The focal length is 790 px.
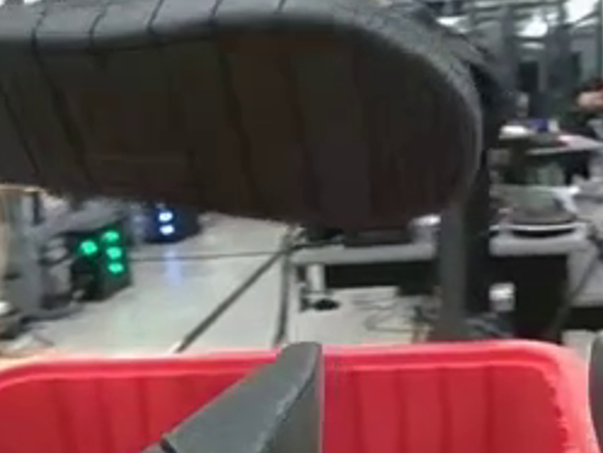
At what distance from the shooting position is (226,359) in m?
0.568

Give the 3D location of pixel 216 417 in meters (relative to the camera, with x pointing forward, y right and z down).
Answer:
(0.080, -0.008, 0.019)

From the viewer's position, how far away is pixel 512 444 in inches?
20.86

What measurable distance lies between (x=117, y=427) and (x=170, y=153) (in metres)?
0.325

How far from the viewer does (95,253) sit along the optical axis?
15.874 ft

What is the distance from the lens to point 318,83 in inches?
11.33

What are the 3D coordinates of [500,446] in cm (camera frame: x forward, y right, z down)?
(53.8, 14.0, 15.5)

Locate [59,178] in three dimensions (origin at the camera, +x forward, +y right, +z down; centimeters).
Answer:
(32.9, -9.7, -2.0)

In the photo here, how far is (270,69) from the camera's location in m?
0.281

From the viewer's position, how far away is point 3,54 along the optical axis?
0.987ft

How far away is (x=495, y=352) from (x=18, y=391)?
0.341 metres

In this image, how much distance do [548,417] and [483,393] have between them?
0.058 meters

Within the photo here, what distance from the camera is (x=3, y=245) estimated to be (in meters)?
4.472

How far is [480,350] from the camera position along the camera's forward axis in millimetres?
540

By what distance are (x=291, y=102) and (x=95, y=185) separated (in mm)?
92

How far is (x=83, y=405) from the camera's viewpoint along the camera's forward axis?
22.62 inches
